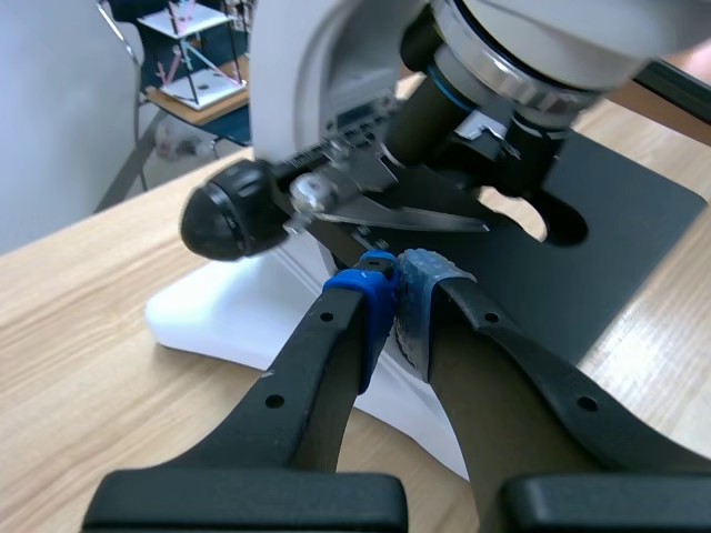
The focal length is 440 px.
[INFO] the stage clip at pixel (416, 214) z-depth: 170 millimetres
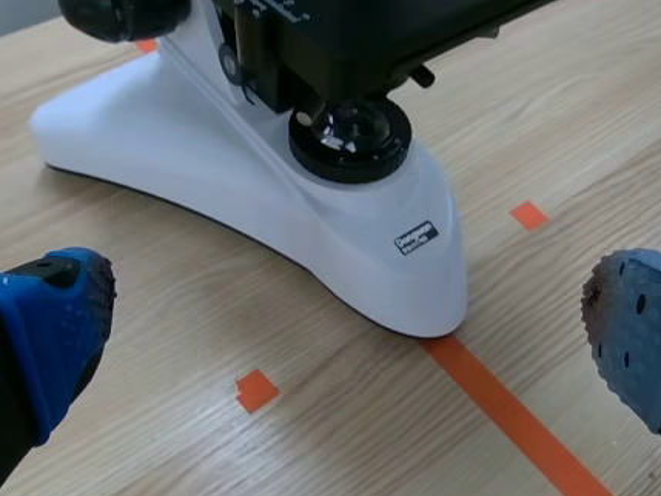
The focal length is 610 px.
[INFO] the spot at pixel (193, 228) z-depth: 383 millimetres
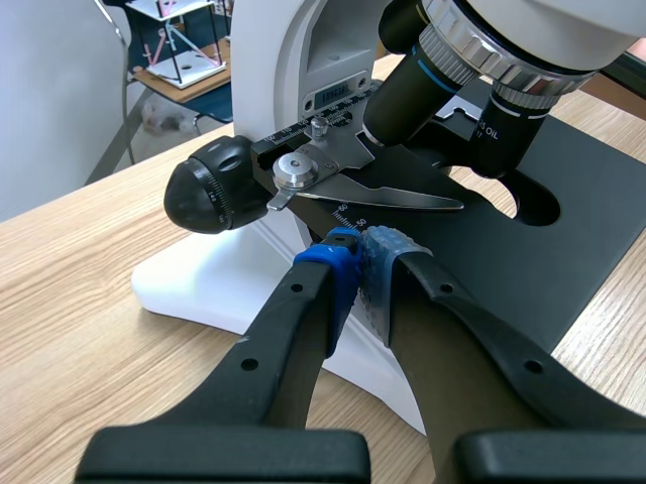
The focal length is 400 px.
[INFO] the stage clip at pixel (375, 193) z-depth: 158 millimetres
